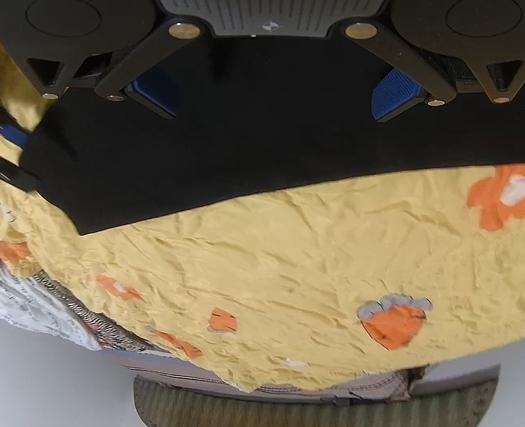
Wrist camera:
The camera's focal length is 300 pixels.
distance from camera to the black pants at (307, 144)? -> The camera is separated from the black pants at (307, 144) by 189 mm.
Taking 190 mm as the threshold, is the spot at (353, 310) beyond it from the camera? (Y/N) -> Y
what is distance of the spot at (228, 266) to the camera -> From the lens, the spot at (228, 266) is about 336 mm away.
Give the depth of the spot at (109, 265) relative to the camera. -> Looking through the camera, the spot at (109, 265) is about 397 mm away.
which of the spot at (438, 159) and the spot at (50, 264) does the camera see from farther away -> Of the spot at (438, 159) and the spot at (50, 264), the one farther from the camera is the spot at (50, 264).
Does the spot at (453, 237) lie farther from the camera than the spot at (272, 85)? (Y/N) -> Y
